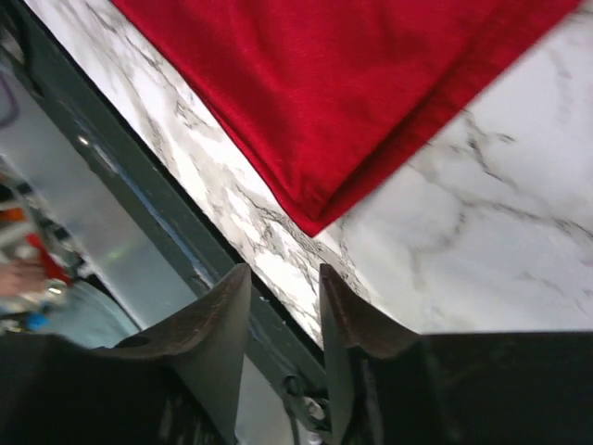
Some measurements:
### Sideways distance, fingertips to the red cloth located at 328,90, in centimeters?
right by 1.7 cm

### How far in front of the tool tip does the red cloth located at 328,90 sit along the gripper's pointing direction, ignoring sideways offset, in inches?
1.7 in

